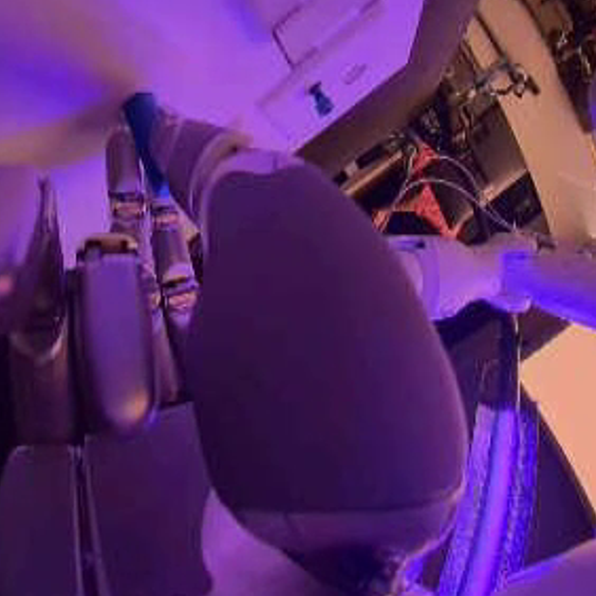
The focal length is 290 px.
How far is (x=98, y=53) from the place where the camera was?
7.0 cm

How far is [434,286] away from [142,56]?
1.524ft

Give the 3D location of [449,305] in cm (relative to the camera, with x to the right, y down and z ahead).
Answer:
(25.7, 1.8, 46.2)

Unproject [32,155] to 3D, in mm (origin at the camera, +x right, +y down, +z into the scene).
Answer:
(-118, -47, 82)

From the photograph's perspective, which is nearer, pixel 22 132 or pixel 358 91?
pixel 22 132

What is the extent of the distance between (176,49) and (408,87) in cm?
43.3

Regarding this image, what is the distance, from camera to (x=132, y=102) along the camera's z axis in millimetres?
96

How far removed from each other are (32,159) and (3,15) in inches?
2.56

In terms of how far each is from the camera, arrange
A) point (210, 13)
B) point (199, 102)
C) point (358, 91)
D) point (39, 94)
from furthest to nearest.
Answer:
point (358, 91)
point (199, 102)
point (210, 13)
point (39, 94)

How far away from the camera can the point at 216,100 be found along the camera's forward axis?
14.7cm

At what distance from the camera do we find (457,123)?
23.19 inches

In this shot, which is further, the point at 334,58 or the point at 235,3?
the point at 334,58

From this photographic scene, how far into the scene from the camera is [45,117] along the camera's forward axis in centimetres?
7.3

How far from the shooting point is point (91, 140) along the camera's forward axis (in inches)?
4.08

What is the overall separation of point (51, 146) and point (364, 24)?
21.1cm

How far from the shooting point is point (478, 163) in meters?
1.274

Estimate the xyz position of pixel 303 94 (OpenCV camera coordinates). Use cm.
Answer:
(0.9, -13.0, 20.5)

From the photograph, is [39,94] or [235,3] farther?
[235,3]

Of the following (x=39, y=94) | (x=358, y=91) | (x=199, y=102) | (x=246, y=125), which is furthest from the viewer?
(x=358, y=91)

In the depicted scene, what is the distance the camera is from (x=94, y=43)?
6.5 cm

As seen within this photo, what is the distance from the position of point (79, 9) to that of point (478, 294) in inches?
23.50

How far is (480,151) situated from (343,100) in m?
1.442

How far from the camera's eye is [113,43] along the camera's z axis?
7.1 centimetres
